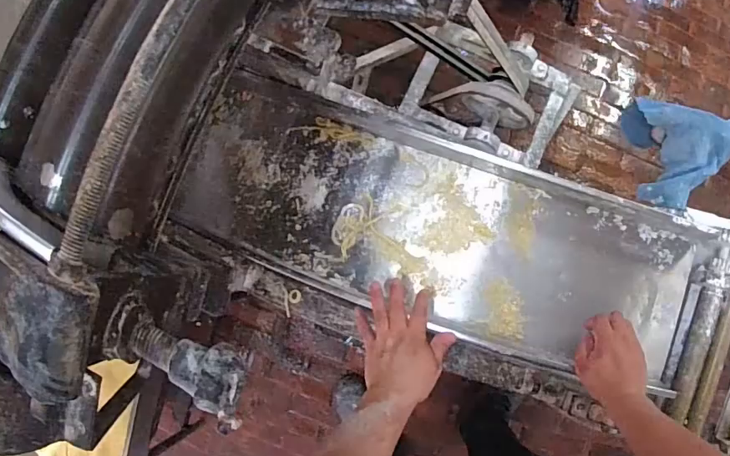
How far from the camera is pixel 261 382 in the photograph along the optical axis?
1427mm

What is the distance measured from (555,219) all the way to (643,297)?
19.3 centimetres

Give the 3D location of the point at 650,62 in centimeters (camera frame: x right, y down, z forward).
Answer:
(87.9, -52.7, 138.0)

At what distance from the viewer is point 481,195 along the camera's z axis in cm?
77.8

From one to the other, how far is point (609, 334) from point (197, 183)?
69.7 cm

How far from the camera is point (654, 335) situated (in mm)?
702

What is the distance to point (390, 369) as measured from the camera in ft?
2.07

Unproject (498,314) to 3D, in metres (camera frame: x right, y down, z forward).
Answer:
(0.197, 0.133, 0.758)

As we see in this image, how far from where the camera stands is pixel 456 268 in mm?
771

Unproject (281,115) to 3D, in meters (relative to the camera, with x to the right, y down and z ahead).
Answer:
(-0.148, -0.182, 0.856)

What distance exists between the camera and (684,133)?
0.69 m

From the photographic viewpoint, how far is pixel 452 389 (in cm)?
147.9

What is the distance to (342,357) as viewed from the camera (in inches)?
56.41

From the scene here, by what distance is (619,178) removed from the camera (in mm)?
1343
